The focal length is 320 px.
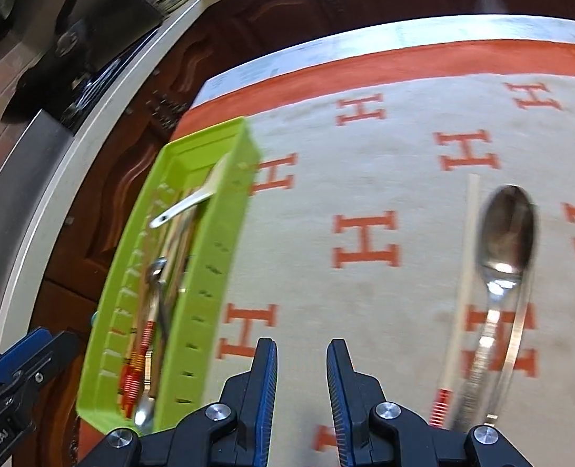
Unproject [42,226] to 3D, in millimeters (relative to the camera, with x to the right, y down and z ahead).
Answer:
(-338, -22, 352)

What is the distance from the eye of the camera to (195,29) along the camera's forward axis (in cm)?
71.3

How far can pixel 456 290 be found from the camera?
179mm

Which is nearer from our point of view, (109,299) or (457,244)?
(457,244)

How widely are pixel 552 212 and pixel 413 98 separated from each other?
0.171 meters

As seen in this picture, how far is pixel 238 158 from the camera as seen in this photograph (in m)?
0.284

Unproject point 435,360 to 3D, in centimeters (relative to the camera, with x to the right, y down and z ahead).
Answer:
(8.6, 7.2, 16.3)

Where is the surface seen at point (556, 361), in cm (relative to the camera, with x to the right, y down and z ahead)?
(15.5, 6.8, 12.6)

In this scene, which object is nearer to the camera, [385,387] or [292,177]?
[385,387]

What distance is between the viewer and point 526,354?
0.138 m

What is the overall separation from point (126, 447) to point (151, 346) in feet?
0.719

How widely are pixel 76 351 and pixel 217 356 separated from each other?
0.110 metres

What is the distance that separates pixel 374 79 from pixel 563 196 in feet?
0.748

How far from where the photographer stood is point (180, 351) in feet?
0.667

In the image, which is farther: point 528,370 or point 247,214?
point 247,214

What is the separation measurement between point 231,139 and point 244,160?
45 millimetres

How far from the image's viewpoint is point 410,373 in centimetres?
16.6

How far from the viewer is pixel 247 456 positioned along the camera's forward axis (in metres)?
0.062

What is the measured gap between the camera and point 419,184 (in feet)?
0.752

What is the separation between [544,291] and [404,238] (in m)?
0.103

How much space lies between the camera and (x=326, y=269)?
0.228 meters

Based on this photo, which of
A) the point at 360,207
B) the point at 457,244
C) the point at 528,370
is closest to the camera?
the point at 528,370

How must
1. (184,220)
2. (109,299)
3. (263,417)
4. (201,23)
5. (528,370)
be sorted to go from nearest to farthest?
(263,417)
(528,370)
(109,299)
(184,220)
(201,23)
